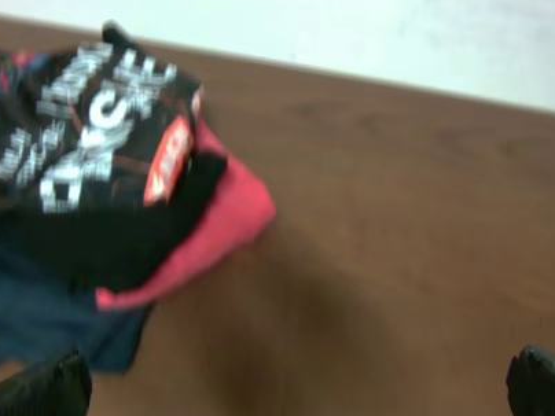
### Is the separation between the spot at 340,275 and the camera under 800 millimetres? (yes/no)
yes

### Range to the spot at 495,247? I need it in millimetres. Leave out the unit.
497

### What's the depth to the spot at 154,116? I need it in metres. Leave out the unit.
0.389

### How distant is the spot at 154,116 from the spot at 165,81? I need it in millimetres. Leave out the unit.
80

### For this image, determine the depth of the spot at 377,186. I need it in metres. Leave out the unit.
0.543

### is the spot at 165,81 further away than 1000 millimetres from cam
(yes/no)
no

